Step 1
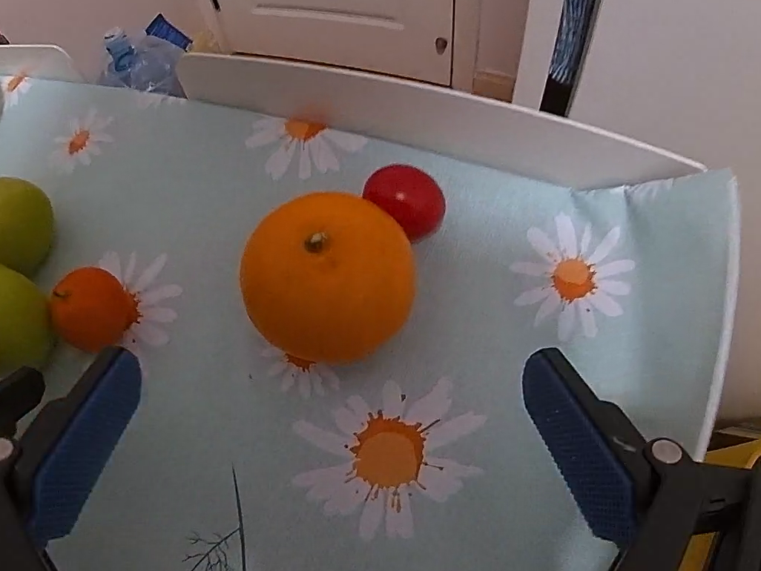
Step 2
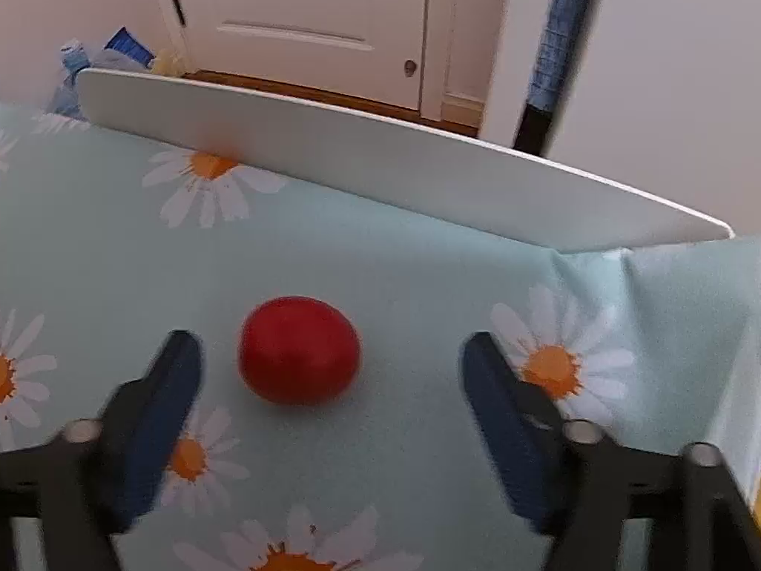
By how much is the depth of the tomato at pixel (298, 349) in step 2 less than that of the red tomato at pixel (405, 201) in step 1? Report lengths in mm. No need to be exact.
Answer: 56 mm
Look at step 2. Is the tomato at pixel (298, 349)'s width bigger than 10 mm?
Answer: Yes
